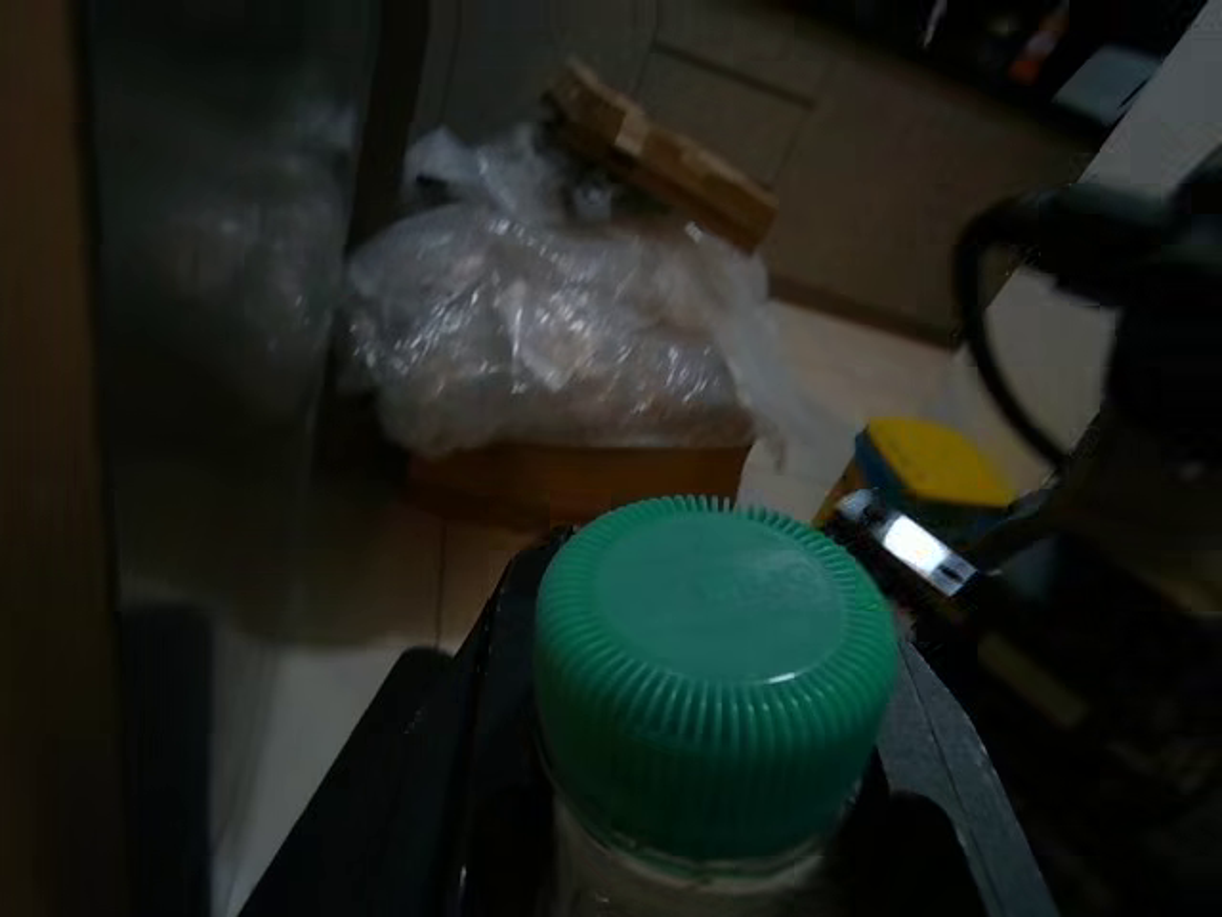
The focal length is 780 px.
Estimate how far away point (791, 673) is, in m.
0.062
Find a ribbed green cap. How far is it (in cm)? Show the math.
Location: (715, 644)
Edge pixels: (535, 647), (882, 712)
Span in pixels = √((882 − 535)² + (712 − 647)²) = 353 px
True span ≈ 3.0 cm
Depth = focal length × true span / span in pixels = 780 × 3.0 / 353 = 6.6 cm
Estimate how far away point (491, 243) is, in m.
0.933
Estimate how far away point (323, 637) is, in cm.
94.4
